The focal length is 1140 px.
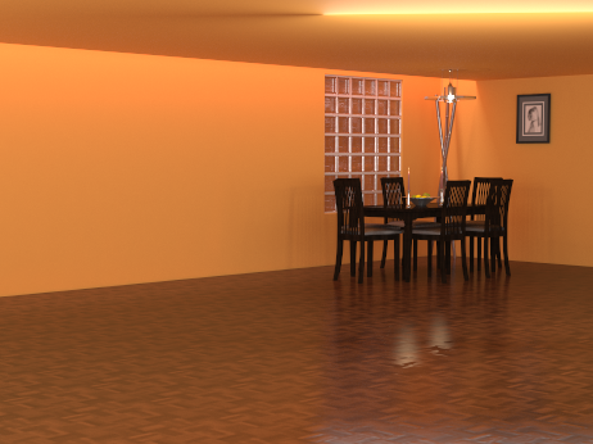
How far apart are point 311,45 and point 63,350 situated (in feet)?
9.42

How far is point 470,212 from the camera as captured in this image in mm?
9452

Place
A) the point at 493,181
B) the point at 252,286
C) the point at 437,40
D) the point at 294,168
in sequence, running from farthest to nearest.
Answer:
1. the point at 294,168
2. the point at 493,181
3. the point at 252,286
4. the point at 437,40

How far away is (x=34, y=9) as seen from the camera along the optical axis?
5.72 metres

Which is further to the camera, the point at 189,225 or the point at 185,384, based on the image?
the point at 189,225

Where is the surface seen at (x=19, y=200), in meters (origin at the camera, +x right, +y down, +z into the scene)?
(-1.95, -0.15, 8.03)

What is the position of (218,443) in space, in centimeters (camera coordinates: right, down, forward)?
(-27, 76, 389)

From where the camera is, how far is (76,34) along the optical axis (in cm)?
686

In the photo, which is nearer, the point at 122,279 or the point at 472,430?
the point at 472,430

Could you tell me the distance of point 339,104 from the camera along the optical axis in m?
10.3

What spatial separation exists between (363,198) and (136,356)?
5302 mm

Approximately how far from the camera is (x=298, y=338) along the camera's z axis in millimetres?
6159

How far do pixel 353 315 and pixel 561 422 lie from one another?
9.64ft

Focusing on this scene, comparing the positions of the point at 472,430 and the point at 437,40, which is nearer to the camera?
the point at 472,430

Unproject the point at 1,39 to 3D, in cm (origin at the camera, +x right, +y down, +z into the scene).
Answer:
(-185, -115, 717)

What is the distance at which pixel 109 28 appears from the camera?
259 inches

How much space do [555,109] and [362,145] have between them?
70.2 inches

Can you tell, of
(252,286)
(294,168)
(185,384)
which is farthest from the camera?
(294,168)

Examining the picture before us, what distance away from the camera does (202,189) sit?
921 centimetres

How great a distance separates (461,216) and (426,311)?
6.40 feet

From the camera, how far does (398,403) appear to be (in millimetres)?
4526

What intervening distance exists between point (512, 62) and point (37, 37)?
374 cm

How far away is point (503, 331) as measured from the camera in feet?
21.0
